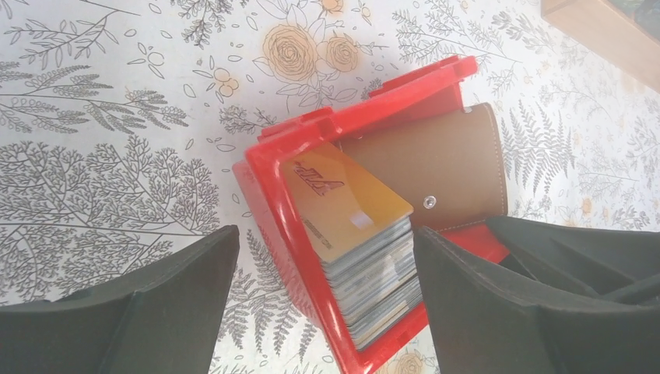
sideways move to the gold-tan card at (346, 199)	Right 10 millimetres
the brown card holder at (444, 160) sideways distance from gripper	Right 76 millimetres
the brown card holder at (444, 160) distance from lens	218 millimetres
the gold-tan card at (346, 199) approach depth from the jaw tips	22 millimetres
